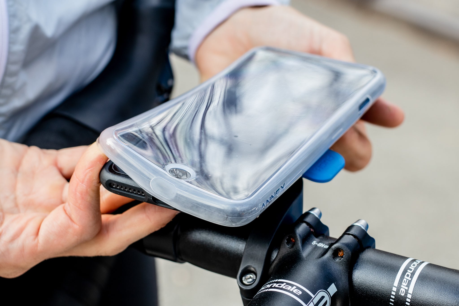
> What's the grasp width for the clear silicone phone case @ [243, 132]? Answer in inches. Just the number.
2.7
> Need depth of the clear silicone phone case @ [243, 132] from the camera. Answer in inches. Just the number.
12.8
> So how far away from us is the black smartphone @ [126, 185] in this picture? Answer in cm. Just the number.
29.3
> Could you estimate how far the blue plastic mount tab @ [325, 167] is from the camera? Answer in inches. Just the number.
13.0
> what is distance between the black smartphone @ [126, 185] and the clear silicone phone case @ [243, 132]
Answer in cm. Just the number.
6.7
